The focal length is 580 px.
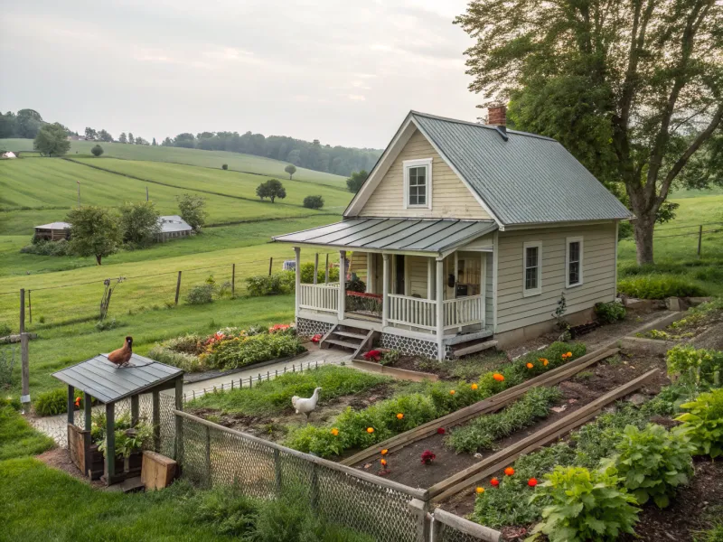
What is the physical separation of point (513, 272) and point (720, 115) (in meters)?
15.4

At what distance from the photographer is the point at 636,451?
5848 millimetres

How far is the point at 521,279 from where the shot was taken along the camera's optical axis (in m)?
16.7

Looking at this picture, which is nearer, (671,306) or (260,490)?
(260,490)

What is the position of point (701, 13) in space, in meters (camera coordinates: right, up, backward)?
(14.50, 11.00, -24.80)

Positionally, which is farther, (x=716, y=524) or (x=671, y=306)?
(x=671, y=306)

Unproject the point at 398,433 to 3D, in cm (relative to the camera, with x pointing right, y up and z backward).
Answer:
(60, -264, -948)

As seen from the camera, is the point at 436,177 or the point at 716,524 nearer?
the point at 716,524

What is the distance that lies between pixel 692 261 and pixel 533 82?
11.9 m

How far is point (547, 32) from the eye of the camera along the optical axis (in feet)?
89.1

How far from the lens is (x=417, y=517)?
5.28 meters

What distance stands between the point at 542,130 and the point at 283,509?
78.1 feet

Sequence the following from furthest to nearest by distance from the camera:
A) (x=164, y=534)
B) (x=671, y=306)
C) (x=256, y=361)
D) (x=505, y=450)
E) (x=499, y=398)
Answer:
(x=671, y=306) > (x=256, y=361) > (x=499, y=398) > (x=505, y=450) > (x=164, y=534)

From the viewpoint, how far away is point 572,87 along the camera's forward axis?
2455cm

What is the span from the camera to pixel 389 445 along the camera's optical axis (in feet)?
28.6

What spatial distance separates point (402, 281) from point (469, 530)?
13.6 m

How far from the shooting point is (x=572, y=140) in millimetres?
25250

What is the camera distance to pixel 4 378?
45.6 feet

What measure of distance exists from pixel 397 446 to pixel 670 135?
23436 millimetres

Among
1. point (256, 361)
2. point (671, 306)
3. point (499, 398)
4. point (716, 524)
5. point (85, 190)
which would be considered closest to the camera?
point (716, 524)

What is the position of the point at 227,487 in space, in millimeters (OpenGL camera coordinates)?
(-1683, -2715, -7297)

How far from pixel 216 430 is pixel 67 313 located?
18665mm

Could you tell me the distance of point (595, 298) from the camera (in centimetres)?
2014
